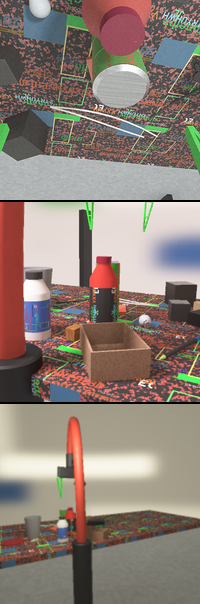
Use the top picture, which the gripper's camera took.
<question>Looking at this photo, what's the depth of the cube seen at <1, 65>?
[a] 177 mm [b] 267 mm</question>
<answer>[b] 267 mm</answer>
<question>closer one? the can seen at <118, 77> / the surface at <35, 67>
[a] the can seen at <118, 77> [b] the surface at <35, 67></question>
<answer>[a] the can seen at <118, 77></answer>
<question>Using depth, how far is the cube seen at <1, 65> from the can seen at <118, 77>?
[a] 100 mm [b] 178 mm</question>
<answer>[b] 178 mm</answer>
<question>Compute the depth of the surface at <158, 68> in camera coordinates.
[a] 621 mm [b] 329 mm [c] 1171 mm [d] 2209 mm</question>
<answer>[b] 329 mm</answer>
